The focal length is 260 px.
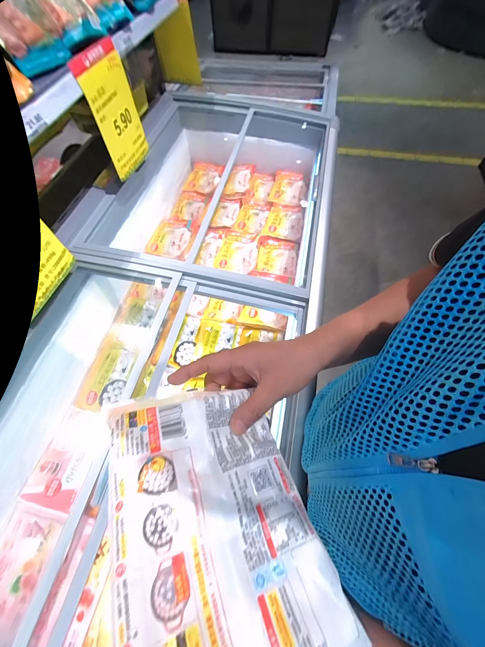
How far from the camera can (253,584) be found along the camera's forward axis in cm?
18.4

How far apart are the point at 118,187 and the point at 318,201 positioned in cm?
70.8

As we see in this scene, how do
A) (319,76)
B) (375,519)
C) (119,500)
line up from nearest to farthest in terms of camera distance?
(119,500) → (375,519) → (319,76)

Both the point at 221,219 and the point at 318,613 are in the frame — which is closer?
the point at 318,613

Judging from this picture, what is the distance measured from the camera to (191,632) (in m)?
0.161

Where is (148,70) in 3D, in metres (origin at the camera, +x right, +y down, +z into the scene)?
(-0.403, -1.083, 1.094)

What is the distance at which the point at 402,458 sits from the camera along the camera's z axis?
216 millimetres

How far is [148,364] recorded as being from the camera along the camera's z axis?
90.4 centimetres

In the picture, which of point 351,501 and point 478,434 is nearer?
point 478,434

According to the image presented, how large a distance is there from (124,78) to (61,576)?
4.504 ft

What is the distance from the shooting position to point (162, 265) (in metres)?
0.726

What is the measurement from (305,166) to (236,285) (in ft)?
3.376

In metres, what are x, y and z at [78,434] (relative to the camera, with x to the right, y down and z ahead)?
(-0.512, 0.349, 0.801)

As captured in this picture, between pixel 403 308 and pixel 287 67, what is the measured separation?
6.623ft

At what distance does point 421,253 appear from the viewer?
186.3 cm

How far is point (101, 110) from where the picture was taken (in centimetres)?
69.0

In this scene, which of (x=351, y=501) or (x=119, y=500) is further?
(x=351, y=501)

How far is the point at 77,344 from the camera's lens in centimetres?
81.7

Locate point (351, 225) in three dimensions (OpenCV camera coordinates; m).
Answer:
(0.784, -0.701, 1.833)

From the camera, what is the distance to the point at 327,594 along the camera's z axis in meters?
0.191

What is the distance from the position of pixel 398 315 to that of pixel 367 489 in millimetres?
195

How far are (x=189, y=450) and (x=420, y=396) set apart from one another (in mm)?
198

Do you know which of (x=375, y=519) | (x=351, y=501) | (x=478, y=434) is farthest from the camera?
(x=351, y=501)
